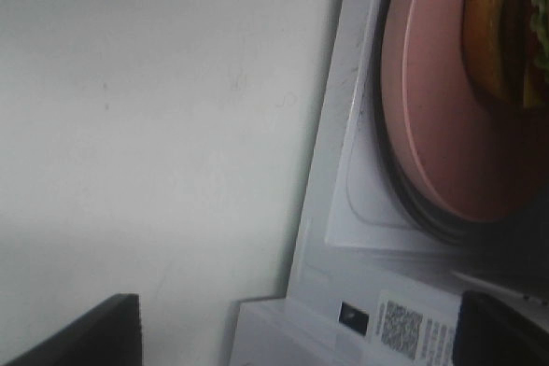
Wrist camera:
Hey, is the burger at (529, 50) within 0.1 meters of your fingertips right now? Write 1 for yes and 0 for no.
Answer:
0
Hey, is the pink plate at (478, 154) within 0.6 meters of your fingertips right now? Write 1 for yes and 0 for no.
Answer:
1
